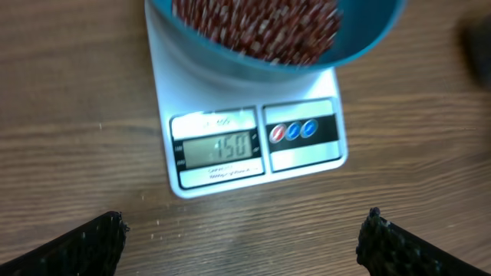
How far vertically does the blue bowl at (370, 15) sit from the gripper's forward line, in the gripper's own frame? Round it. That's 0.07 metres up, gripper frame.
The blue bowl sideways from the fingers: how far? Round it. It comes to 0.08 metres to the right.
How far are the pincers' tips from the white scale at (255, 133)? Round it. Approximately 0.11 metres.
Along the gripper's pointing direction, how far is the fingertip plane from the blue bowl? Round it. About 0.11 metres, forward only.
